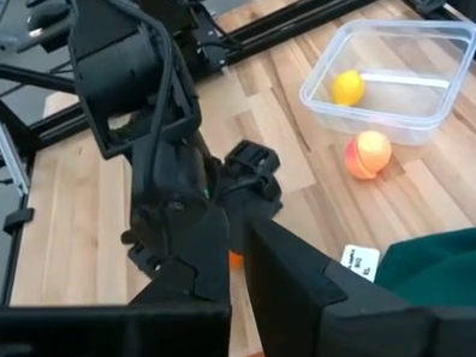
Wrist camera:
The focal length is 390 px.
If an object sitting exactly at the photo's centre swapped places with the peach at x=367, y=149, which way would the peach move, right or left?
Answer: Left.
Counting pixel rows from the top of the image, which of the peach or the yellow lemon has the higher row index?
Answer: The peach.
